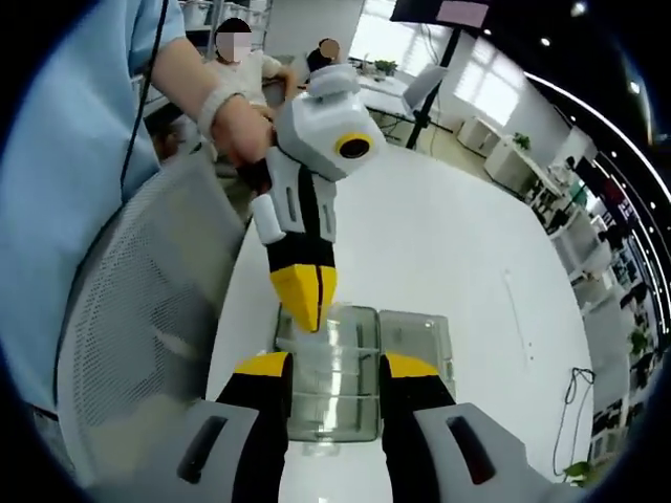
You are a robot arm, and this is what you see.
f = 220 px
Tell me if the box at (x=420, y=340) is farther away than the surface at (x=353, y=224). Nope
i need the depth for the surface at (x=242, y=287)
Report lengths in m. Depth: 0.29 m.
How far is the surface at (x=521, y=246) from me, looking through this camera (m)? About 0.54 m.
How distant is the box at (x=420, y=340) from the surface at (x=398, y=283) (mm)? About 106 mm apart.
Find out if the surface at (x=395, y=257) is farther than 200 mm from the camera Yep
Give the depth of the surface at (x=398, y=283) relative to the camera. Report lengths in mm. The camera is 348 mm from the surface at (x=398, y=283).
